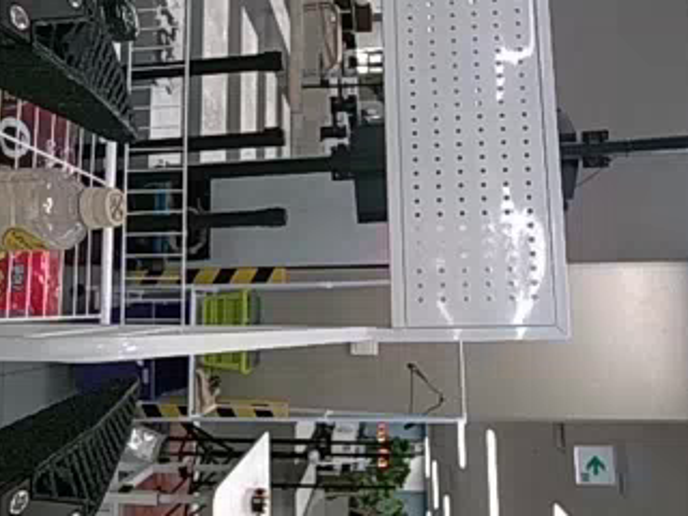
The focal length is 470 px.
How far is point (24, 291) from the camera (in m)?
0.572
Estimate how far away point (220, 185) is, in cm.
237.5
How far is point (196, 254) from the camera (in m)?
2.328
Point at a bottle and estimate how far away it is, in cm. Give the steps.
Pixel: (16, 209)
Endpoints: (28, 170), (31, 249)
Apparent size = sqrt((31 - 28)^2 + (249 - 170)^2) = 79 px
Actual size ≈ 5.8 cm
Depth = focal length * actual size / apparent size = 470 * 5.8 / 79 = 34.5 cm
